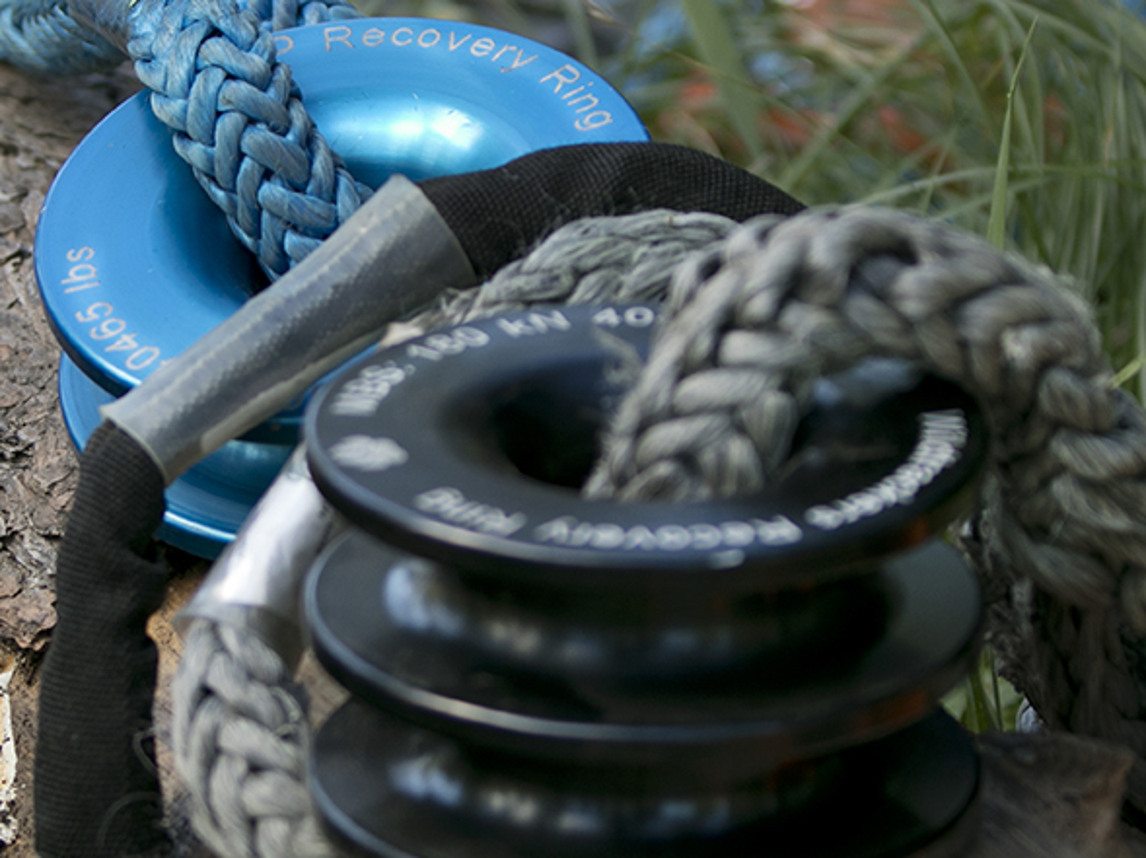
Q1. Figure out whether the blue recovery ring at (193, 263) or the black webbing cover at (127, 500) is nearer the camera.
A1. The black webbing cover.

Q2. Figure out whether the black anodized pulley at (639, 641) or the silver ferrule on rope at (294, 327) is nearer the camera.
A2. The black anodized pulley.

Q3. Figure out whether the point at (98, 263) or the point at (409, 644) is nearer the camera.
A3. The point at (409, 644).

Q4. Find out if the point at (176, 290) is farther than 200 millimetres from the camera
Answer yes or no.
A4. Yes.

